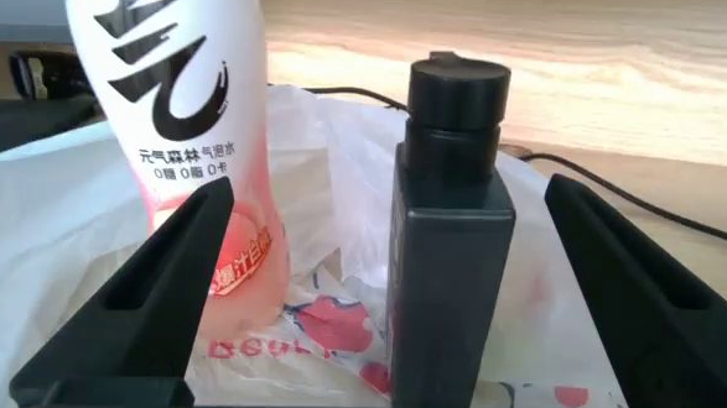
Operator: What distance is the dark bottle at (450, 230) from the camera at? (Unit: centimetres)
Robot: It's roughly 12.8 centimetres from the lens.
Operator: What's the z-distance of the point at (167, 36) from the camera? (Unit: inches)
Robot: Its depth is about 5.1 inches.
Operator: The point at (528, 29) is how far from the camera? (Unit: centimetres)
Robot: Estimated at 38.9 centimetres.
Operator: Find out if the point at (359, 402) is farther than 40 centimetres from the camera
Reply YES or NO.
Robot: NO
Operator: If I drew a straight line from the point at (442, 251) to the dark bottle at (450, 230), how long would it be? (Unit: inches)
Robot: Straight line: 0.3 inches.
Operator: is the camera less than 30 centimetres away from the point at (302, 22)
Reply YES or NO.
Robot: NO
